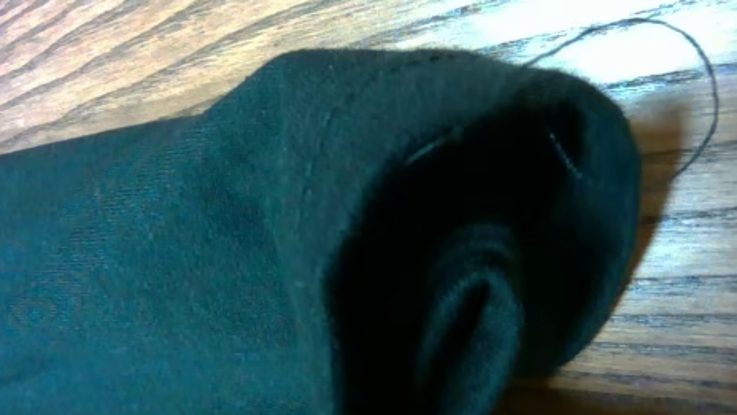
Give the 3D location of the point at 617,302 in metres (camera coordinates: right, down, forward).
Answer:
(0.041, 0.016, 0.081)

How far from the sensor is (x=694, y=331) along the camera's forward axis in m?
0.075

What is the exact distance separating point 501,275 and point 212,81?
0.085m

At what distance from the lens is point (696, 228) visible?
0.073m

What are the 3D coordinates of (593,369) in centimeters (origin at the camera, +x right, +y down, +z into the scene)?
(3.8, 2.7, 8.5)

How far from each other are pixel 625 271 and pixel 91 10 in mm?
154

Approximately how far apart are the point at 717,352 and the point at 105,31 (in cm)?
16.2

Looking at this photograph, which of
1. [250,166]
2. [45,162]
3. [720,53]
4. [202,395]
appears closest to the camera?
[720,53]

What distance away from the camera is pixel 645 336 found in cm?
7.9

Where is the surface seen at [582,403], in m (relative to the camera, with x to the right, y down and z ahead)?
(0.037, 0.034, 0.086)

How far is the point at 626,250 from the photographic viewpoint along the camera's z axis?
3.11 inches

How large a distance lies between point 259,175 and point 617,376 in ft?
0.268

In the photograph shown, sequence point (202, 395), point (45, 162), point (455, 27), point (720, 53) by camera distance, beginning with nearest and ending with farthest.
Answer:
1. point (720, 53)
2. point (455, 27)
3. point (202, 395)
4. point (45, 162)

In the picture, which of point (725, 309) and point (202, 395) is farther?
point (202, 395)

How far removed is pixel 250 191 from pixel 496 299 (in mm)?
63

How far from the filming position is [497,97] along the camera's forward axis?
0.079m

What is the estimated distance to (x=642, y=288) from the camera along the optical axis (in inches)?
3.09

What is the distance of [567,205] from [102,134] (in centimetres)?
13.4

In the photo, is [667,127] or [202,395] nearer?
[667,127]

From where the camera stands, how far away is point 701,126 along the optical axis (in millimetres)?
71

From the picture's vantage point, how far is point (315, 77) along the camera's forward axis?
104mm

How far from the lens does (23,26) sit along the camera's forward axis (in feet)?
0.567

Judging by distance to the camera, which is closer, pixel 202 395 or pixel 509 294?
pixel 509 294
